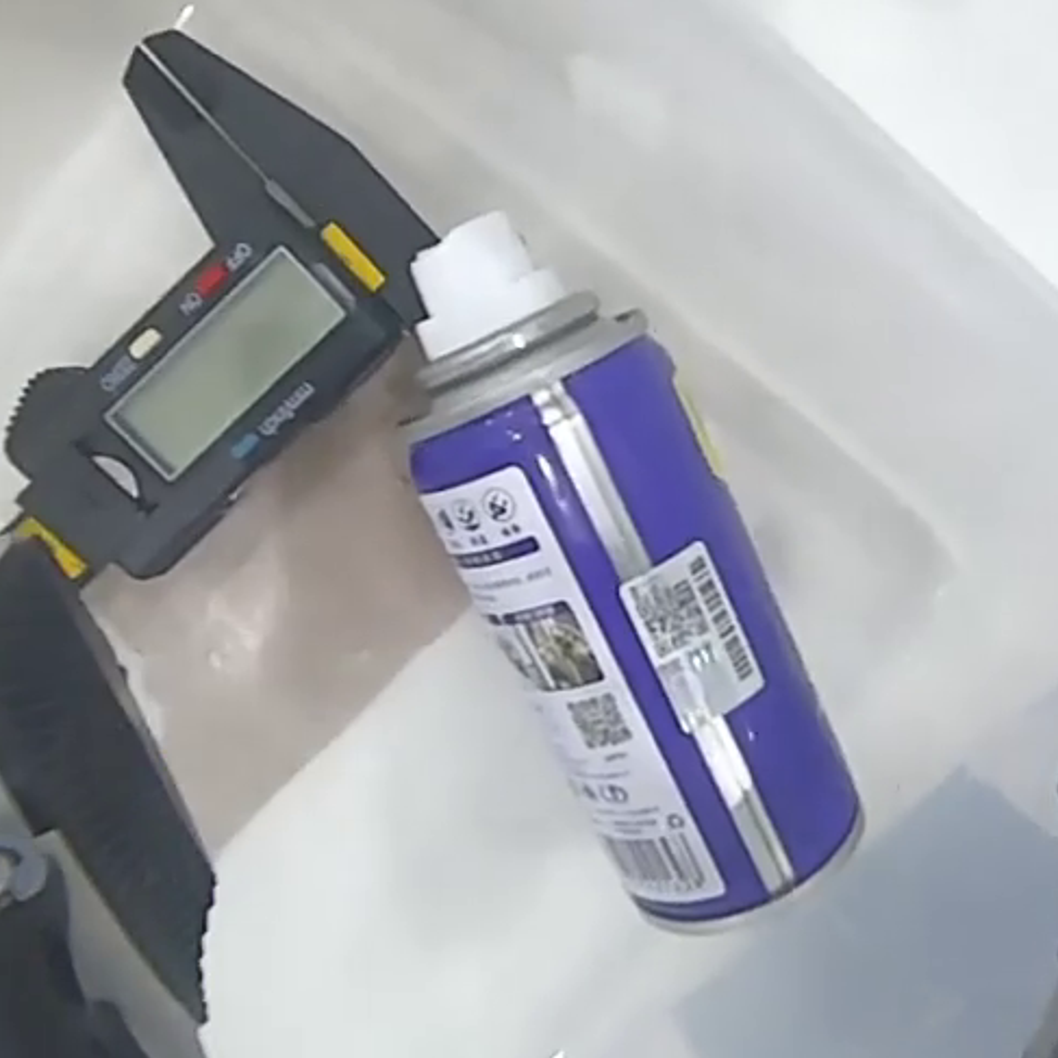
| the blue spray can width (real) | 4 cm |
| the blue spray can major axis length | 11 cm |
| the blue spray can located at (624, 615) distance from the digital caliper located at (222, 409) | 7 cm |
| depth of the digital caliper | 17 cm |
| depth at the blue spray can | 15 cm |
